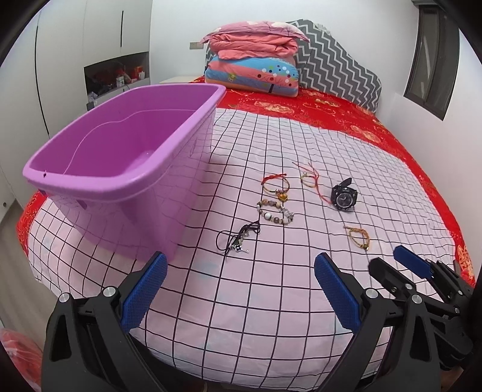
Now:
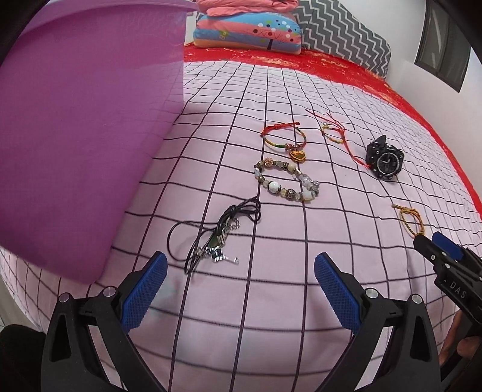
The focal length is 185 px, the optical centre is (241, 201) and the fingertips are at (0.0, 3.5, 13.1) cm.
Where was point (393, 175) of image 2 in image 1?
[350, 207]
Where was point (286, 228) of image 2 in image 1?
[273, 237]
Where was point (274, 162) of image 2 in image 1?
[268, 202]
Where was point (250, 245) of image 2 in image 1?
[255, 244]
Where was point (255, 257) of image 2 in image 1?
[257, 250]
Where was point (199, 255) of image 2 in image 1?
[230, 248]
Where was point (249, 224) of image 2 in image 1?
[254, 234]
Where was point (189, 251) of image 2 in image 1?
[226, 245]
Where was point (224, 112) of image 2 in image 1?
[238, 165]
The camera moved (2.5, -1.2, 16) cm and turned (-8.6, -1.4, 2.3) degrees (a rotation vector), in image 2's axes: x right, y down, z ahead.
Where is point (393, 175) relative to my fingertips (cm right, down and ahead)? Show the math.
Same point in image 1: (350, 207)
Lens distortion: too large to triangulate
Depth by eye ≈ 21.2 cm
Right of the camera ≈ 23.6 cm
Down from the camera ≈ -4.1 cm
From the fingertips = (right, down, depth) − fingertips = (23.6, -4.1, 21.2) − (0.0, 3.5, 13.1) = (23.6, -7.6, 8.1) cm
Between the fingers? no
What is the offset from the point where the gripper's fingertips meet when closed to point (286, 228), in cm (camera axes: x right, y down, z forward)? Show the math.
Same point in image 1: (273, 237)
Lens distortion: small
Without the rotation = (273, 237) rotated by (8.6, 1.4, -2.3) degrees = (278, 208)
Shift in y = 208 − 228 = -20 px
Pixels from centre = 208 − 201 = 7 px
Depth = (focal length × move down − pixels from centre × move ahead) ÷ shift = (185 × (-1.2) − 7 × 16) ÷ (-20) = (-222 − 112) ÷ (-20) = -334 ÷ (-20) = 16.7 cm
Right of the camera = (x − centre x) × depth ÷ focal length = (286 − 241) × 16.7 ÷ 185 = 4.1 cm
Down from the camera = (y − centre y) × depth ÷ focal length = (228 − 201) × 16.7 ÷ 185 = 2.4 cm
From the fingertips = (right, down, depth) − fingertips = (4.1, 2.4, 16.7) − (0.0, 3.5, 13.1) = (4.1, -1.1, 3.6) cm
Between the fingers? no
